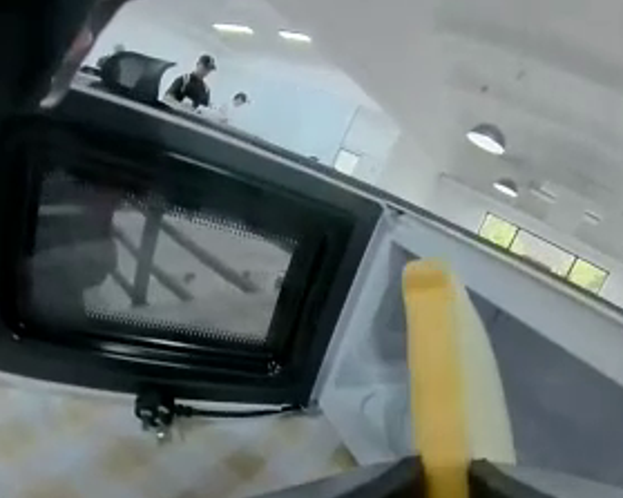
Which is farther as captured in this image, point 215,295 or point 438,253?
point 215,295

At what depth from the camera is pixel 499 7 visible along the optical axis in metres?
3.14

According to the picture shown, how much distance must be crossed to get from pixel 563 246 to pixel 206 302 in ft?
25.83

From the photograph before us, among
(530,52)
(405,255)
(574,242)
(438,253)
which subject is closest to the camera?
(438,253)

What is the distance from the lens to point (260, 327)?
34.1 cm

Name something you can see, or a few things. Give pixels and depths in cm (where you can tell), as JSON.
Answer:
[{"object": "door", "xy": [155, 260], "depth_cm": 30.5}, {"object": "slice", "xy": [434, 405]}]

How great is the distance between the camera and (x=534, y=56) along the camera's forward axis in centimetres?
343.4

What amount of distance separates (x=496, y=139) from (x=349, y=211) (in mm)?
4167

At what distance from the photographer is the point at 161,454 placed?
0.921 feet

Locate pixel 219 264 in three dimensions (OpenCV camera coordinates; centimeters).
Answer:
(-8.1, 1.3, 31.5)

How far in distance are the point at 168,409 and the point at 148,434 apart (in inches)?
1.15

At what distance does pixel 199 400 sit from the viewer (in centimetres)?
33.5

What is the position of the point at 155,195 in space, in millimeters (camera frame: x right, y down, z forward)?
(-127, -44, 287)

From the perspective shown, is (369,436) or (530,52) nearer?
(369,436)

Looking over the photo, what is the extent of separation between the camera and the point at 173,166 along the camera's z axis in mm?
280

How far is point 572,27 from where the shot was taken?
8.569 ft

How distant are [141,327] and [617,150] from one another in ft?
19.20

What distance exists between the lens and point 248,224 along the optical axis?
0.30 meters
